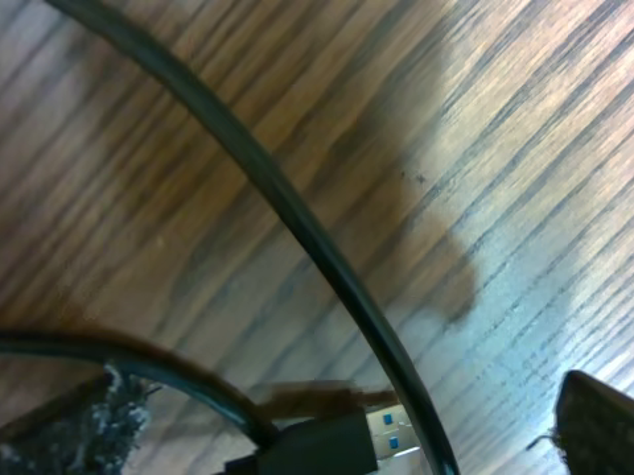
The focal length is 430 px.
the spot at pixel (433,174) distance from viewpoint (meters) ... 0.094
viewer distance to the spot at pixel (435,325) (meters) ... 0.110
camera-nearest of the spot at pixel (399,371) and the spot at pixel (354,49) ... spot at pixel (354,49)
